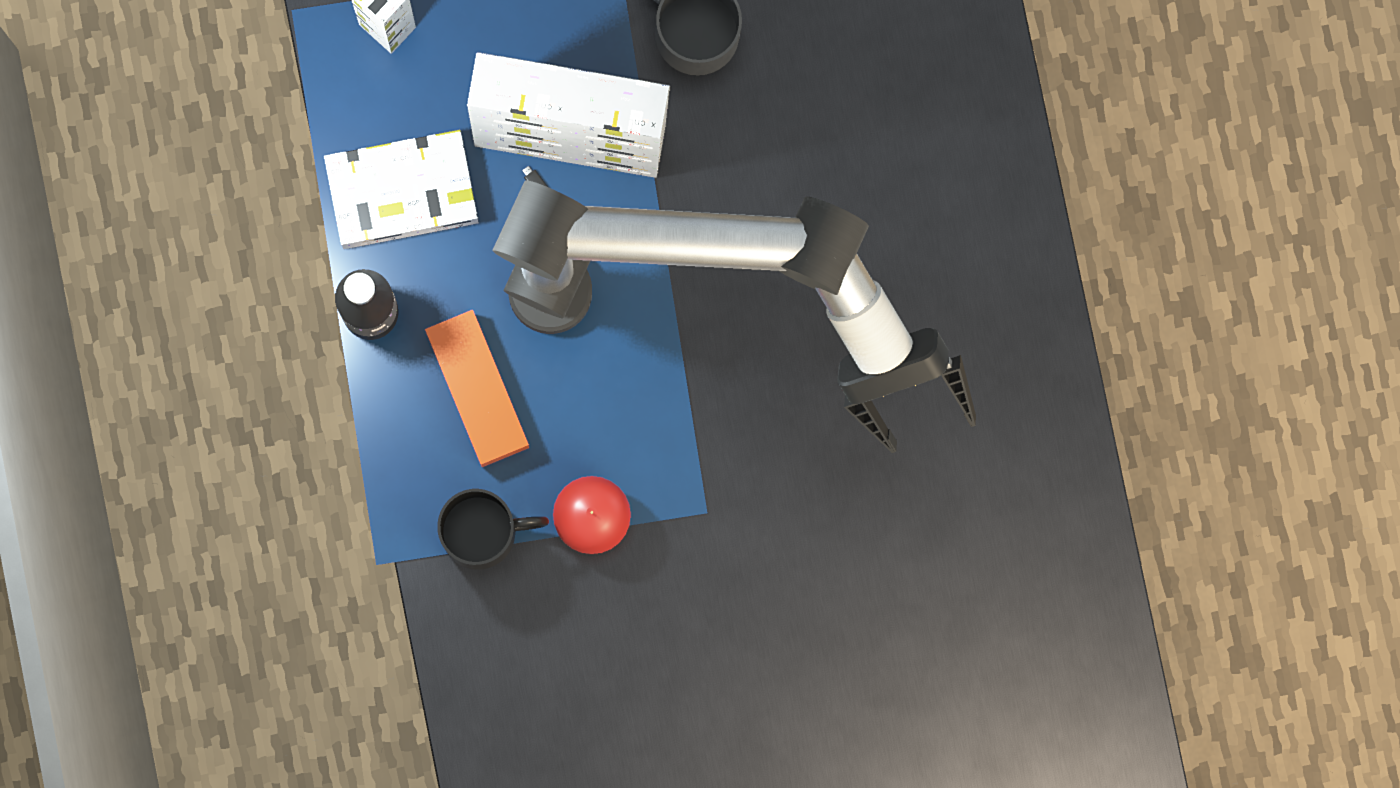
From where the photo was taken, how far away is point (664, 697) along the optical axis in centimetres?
478.2

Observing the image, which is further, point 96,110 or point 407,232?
point 96,110

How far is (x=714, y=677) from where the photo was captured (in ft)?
15.70

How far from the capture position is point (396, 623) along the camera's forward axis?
18.003 ft

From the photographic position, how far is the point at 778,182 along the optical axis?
15.855 feet

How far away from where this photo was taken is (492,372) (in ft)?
15.62

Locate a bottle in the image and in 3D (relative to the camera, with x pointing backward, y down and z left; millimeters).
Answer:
(366,304), at (-4607, -91, 340)

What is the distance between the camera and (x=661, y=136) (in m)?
4.59

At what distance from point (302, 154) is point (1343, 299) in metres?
1.29

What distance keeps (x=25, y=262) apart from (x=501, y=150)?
0.63 metres

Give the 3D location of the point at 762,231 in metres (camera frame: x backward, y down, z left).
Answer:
(-4.317, -0.155, -0.060)

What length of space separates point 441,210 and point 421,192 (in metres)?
0.03

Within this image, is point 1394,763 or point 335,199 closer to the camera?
point 335,199

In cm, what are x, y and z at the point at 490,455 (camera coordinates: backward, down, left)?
(-475.5, 6.5, 22.1)

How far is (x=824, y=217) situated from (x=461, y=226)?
620 millimetres

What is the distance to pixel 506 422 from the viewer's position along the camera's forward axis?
4758mm

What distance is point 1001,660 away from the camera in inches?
188.73
